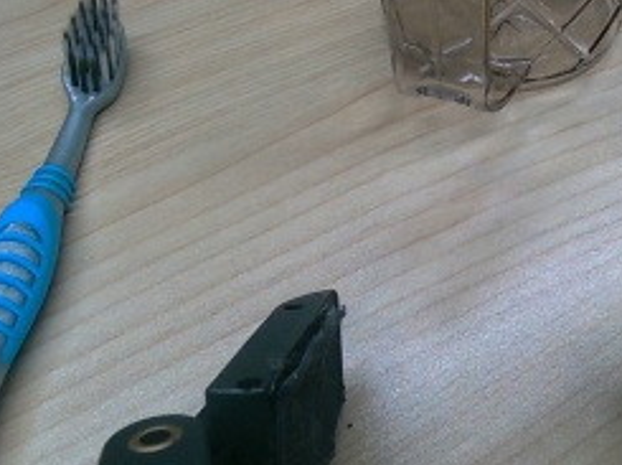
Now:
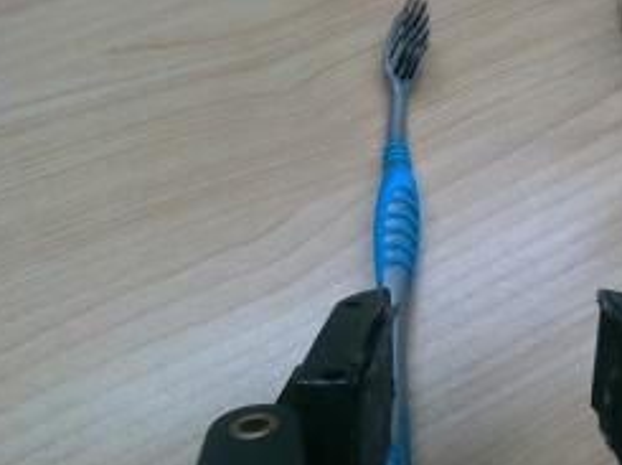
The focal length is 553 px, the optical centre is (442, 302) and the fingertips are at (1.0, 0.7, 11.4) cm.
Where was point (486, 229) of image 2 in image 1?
[159, 272]
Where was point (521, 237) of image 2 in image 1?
[205, 279]
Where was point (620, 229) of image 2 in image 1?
[340, 261]
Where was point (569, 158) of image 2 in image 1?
[289, 177]
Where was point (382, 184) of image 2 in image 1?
out of view
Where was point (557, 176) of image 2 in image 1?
[268, 200]
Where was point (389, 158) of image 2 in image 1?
[28, 187]
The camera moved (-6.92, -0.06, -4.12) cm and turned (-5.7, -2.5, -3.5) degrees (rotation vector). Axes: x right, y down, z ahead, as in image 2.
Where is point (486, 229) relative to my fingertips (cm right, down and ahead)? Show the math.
Same point in image 1: (159, 272)
Lens distortion: small
With the camera's turn undone = (159, 272) rotated by (5.7, 2.5, 3.5) degrees = (190, 201)
Disparity in x = 190 - 486 = -296 px
Pixels from centre = 190 - 442 = -252 px
Depth = (focal length · move right - pixels from centre · move ahead) / disparity = (553 · (-6.92) - (-252) · (-4.12)) / (-296) = (-3826.76 - 1038.24) / (-296) = -4865 / (-296) = 16.4 cm
Right of the camera = (x - centre x) · depth / focal length = (486 - 442) · 16.4 / 553 = 1.3 cm
Down from the camera = (y - centre y) · depth / focal length = (229 - 302) · 16.4 / 553 = -2.2 cm
Offset = (right, down, depth) - fingertips = (1.3, -2.2, 16.4) - (1.0, 0.7, 11.4) = (0.3, -2.9, 5.0) cm
Would closing now pinch that exact spot? no
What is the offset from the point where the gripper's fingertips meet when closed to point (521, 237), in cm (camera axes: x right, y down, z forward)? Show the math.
Same point in image 1: (205, 279)
Lens distortion: small
With the camera's turn undone = (205, 279) rotated by (5.7, 2.5, 3.5) degrees = (234, 211)
Disparity in x = 234 - 521 = -287 px
Pixels from centre = 234 - 442 = -208 px
Depth = (focal length · move right - pixels from centre · move ahead) / disparity = (553 · (-6.92) - (-208) · (-4.12)) / (-287) = (-3826.76 - 856.96) / (-287) = -4683.72 / (-287) = 16.3 cm
Right of the camera = (x - centre x) · depth / focal length = (521 - 442) · 16.3 / 553 = 2.3 cm
Down from the camera = (y - centre y) · depth / focal length = (237 - 302) · 16.3 / 553 = -1.9 cm
Offset = (right, down, depth) - fingertips = (2.3, -1.9, 16.3) - (1.0, 0.7, 11.4) = (1.3, -2.6, 4.9) cm
Would closing now pinch that exact spot? no
